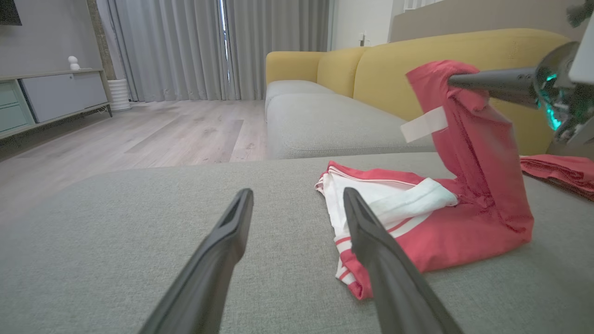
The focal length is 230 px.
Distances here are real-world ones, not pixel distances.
Input: What's the spatial distance between the point at x=196, y=62 and the point at x=215, y=22?
Output: about 0.61 m
Input: Depth reading at the point at x=196, y=62?
Output: about 3.24 m
Input: the depth at the point at x=267, y=33?
Output: about 3.19 m
